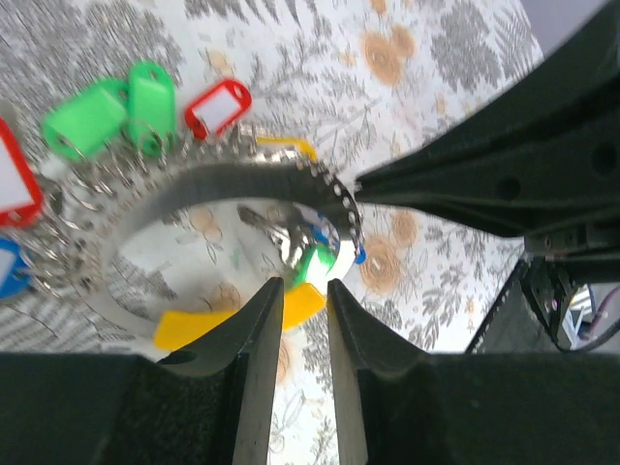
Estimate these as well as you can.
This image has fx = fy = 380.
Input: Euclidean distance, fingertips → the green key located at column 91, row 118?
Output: Approx. 11.9 centimeters.
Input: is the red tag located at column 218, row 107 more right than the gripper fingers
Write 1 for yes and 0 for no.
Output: 0
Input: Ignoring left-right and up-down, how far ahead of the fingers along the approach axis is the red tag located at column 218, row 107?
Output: Approx. 10.6 centimeters.
